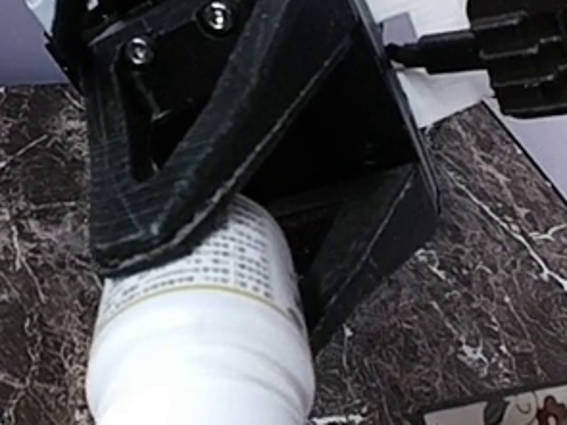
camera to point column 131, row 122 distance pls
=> 12.9 centimetres
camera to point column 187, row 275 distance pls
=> 9.2 centimetres
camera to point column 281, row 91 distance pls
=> 11.8 centimetres
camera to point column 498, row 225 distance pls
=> 67.0 centimetres
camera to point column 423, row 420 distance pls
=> 46.1 centimetres
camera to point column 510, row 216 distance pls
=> 68.8 centimetres
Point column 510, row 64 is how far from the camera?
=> 14.1 centimetres
